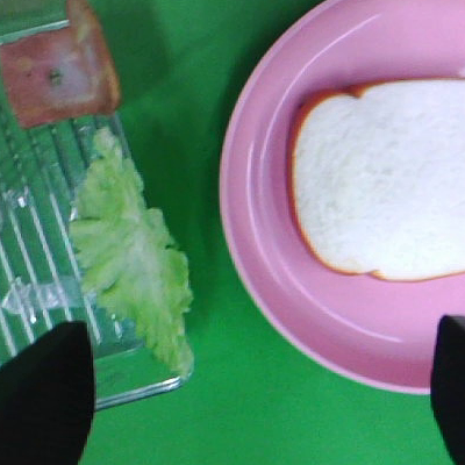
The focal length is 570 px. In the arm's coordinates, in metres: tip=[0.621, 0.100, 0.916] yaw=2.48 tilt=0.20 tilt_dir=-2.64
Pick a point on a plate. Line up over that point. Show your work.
Plate: at (254, 187)
Spot straight below the gripper: (230, 218)
Gap right in the image ~ 0.013 m
Gap up in the image ~ 0.011 m
Image right, in the arm's axes = (cos(yaw), sin(yaw)) = (cos(2.48), sin(2.48)) = (-0.789, 0.614)
Image up, in the arm's axes = (-sin(yaw), cos(yaw)) = (-0.614, -0.789)
Move = gap right * image right + gap up * image up = 0.013 * (-0.789, 0.614) + 0.011 * (-0.614, -0.789) = (-0.017, -0.001) m
Target = tip + move = (0.621, 0.100) + (-0.017, -0.001) = (0.604, 0.099) m
Distance to move = sqrt((-0.017)**2 + (-0.001)**2) = 0.017 m
Lined up before moving (within 0.02 m)? 0.017 < 0.02, so yes
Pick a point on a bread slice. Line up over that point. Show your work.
Bread slice: at (427, 177)
Spot straight below the gripper: (230, 218)
Gap right in the image ~ 0.095 m
Gap up in the image ~ 0.020 m
Image right, in the arm's axes = (cos(yaw), sin(yaw)) = (cos(2.48), sin(2.48)) = (-0.789, 0.614)
Image up, in the arm's axes = (-sin(yaw), cos(yaw)) = (-0.614, -0.789)
Move = gap right * image right + gap up * image up = 0.095 * (-0.789, 0.614) + 0.020 * (-0.614, -0.789) = (-0.087, 0.043) m
Target = tip + move = (0.621, 0.100) + (-0.087, 0.043) = (0.534, 0.143) m
Distance to move = sqrt((-0.087)**2 + 0.043**2) = 0.097 m
Lined up before moving (within 0.02 m)? 0.097 >= 0.02, so no
